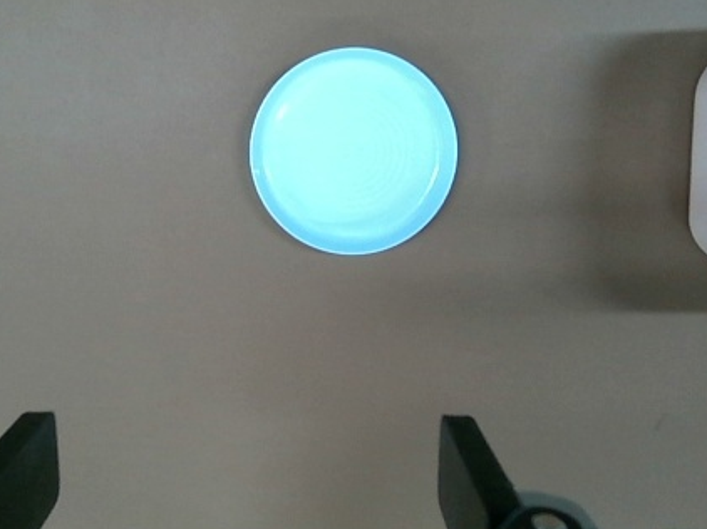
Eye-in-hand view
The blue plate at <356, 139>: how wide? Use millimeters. Around 186 millimeters.
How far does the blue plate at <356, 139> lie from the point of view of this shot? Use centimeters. Around 59.2 centimeters.
